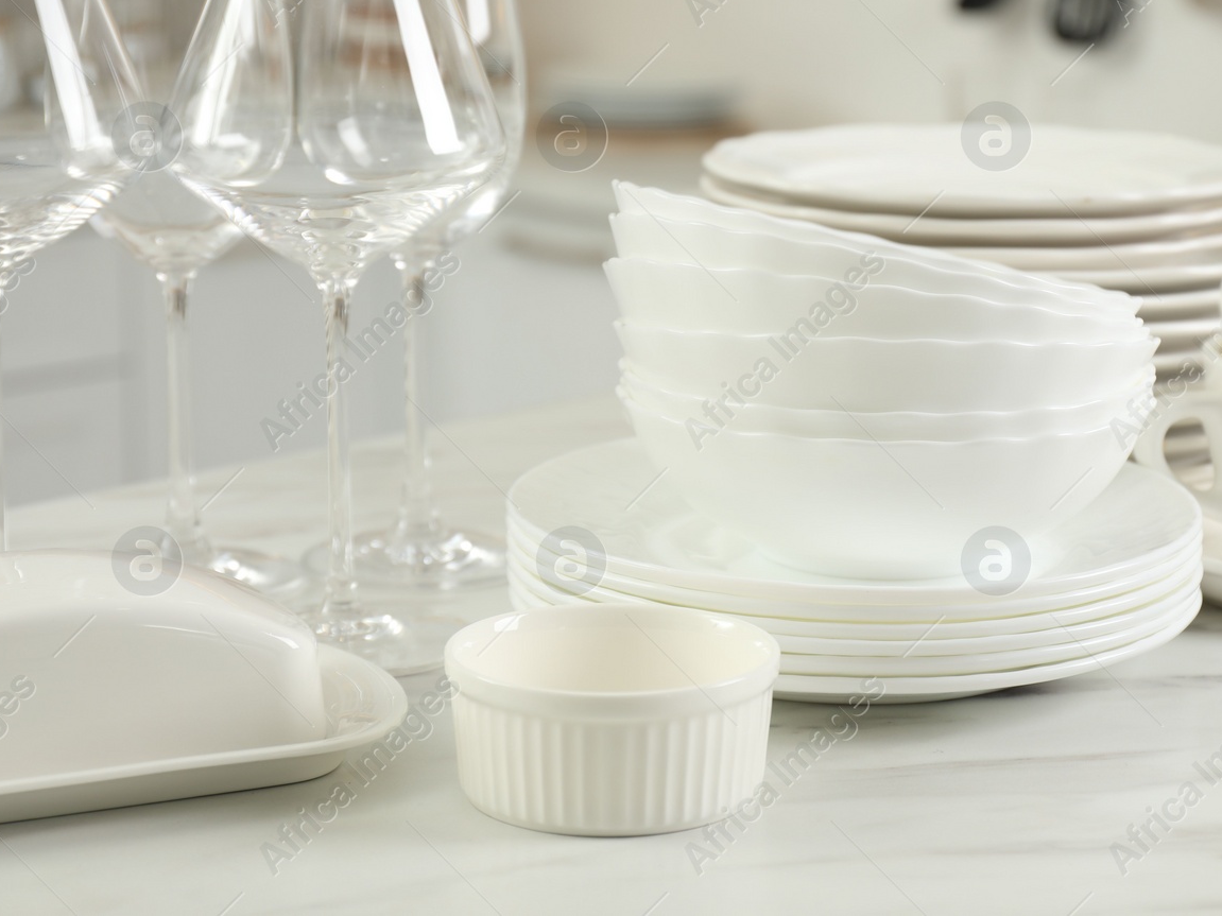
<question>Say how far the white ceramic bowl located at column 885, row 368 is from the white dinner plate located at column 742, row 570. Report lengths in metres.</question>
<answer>About 0.091 metres.</answer>
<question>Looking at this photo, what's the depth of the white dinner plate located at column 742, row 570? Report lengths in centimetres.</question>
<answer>About 81.7 centimetres.</answer>
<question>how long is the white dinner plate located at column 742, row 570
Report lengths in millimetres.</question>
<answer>About 217 millimetres.</answer>
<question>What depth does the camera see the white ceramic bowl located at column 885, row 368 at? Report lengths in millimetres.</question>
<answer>About 768 millimetres.</answer>
